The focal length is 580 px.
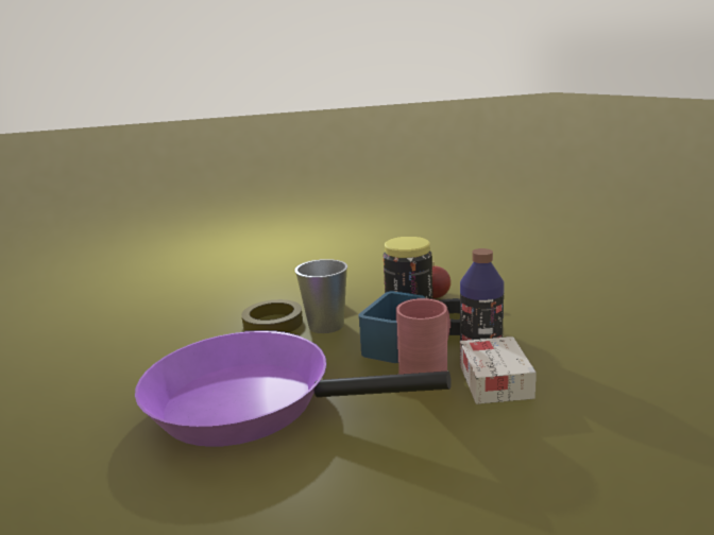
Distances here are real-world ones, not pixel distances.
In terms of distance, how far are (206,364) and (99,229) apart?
99.8 cm

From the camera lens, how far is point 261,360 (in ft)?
2.876

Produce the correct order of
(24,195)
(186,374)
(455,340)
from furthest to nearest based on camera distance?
(24,195) → (455,340) → (186,374)

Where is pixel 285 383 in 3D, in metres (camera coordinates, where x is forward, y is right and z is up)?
(0.818, -0.099, -0.162)

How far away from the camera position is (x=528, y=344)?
0.882 m

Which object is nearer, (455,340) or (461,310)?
(461,310)

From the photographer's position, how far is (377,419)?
2.382 ft

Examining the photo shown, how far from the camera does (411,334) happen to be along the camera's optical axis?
0.758 meters

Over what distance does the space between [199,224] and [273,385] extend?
97.5 centimetres

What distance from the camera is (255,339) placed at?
34.79 inches

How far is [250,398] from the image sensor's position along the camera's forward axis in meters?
0.788

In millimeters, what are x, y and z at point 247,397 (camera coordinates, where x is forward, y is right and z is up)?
(791, -146, -175)

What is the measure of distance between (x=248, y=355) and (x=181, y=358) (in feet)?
0.307

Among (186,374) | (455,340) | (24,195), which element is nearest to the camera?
(186,374)

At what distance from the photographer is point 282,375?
0.840 meters

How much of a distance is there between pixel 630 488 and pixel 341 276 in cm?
52.0

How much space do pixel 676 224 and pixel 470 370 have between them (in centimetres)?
97.2

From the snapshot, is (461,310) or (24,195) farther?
(24,195)

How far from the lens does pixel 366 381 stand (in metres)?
0.709

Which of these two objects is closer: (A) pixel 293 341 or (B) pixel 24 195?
(A) pixel 293 341

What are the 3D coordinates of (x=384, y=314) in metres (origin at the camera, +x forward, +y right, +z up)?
(0.933, 0.044, -0.076)

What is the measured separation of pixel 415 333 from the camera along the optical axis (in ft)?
2.478

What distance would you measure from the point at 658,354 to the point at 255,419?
1.910 feet
